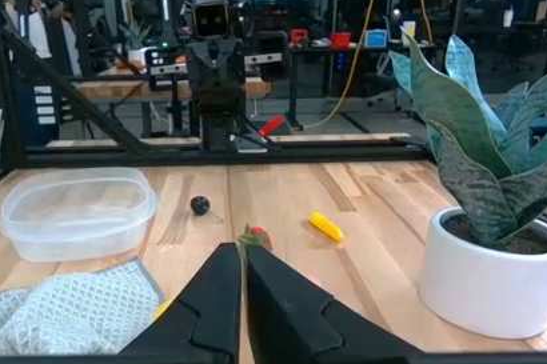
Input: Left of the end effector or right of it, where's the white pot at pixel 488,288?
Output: Confirmed: right.
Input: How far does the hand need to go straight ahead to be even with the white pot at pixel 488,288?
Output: Roughly 18.7 cm.
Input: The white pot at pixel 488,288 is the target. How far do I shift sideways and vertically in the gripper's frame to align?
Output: It's 20.1 cm to the right and 13.2 cm down.
